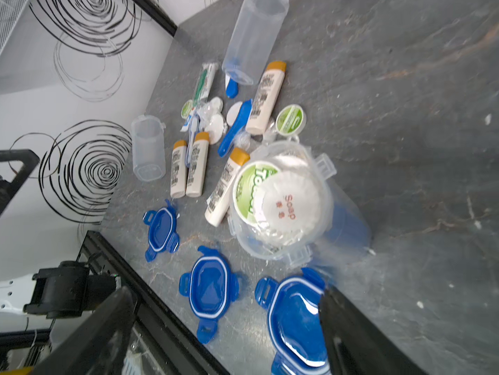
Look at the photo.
Input: the move, not forward, that aims the claw at the blue four-tab plastic lid at (x=295, y=318)? (Unit: centimetres)
Output: 7.5 to the right, then 16.7 down
Input: My fingers vs the round green-labelled tin at (x=252, y=189): how far apart, left to right? (Unit: centimetres)
Output: 1.8 to the right
Input: From the tips of the fingers, how far forward along the approach axis is the white soap disc at (x=291, y=207)? (Unit: centimetres) Digits only.
Output: 5.9
Input: how far forward must the claw go to be level with the blue four-tab plastic lid at (x=295, y=318)
(Unit: centimetres) Digits only.
Output: 9.7
Input: Side of the white soap disc at (x=291, y=207) with respect to the end effector: left or right?
Output: right
